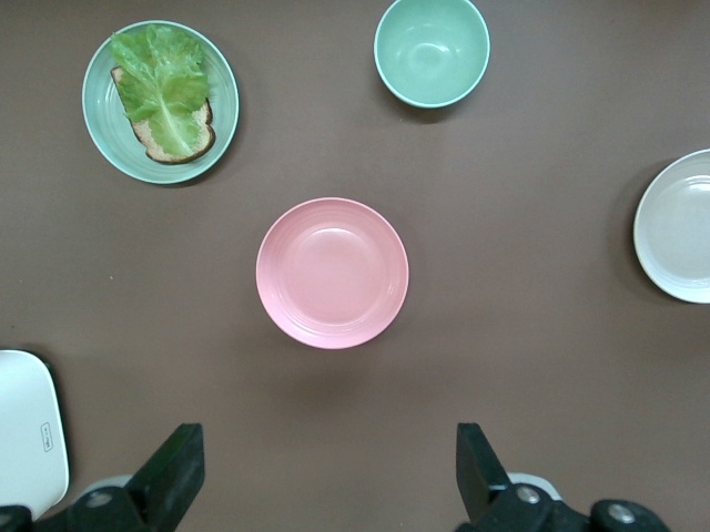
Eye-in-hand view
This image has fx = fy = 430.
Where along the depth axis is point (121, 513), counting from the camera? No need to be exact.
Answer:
0.10 m.
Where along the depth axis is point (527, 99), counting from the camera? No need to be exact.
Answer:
0.55 m.
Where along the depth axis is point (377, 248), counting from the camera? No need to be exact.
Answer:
0.57 m.
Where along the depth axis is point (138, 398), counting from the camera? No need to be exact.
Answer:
0.61 m.
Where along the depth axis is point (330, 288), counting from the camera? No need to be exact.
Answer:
0.58 m.
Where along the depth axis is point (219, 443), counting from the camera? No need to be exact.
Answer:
0.61 m.
